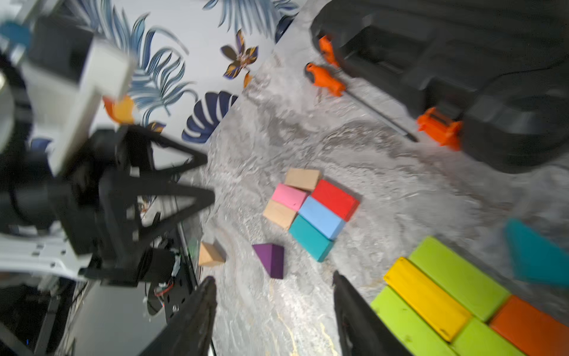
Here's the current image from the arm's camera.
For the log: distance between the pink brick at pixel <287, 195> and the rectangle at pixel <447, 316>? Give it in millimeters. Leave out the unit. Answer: 210
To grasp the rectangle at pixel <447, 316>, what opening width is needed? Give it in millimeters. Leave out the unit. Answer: 28
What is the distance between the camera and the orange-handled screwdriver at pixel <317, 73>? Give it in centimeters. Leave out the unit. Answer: 36.9
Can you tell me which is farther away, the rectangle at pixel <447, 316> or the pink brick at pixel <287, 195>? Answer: pink brick
